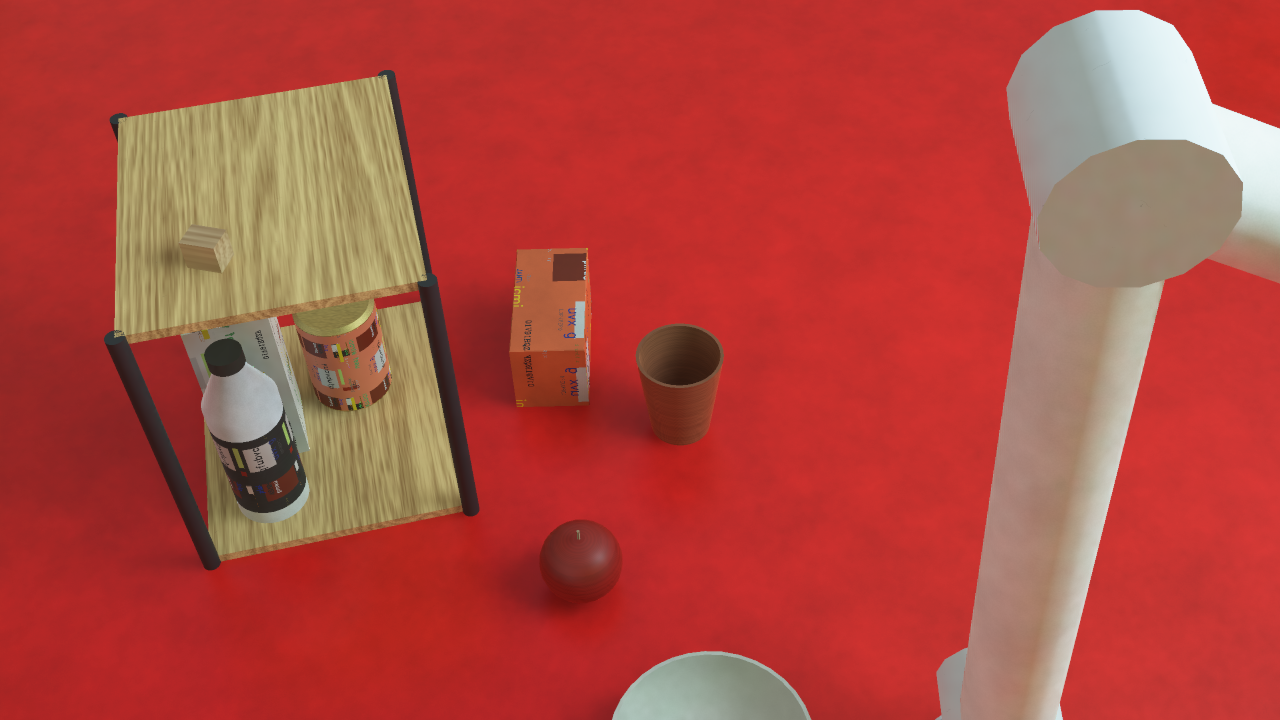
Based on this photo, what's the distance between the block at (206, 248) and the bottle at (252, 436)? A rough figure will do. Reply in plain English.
Straight line: 0.2 metres.
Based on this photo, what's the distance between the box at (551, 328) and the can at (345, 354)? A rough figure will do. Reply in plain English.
Straight line: 0.2 metres.
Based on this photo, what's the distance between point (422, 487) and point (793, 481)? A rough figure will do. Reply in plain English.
Straight line: 0.3 metres.
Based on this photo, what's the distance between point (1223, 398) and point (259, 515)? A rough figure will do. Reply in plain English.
Straight line: 0.9 metres.
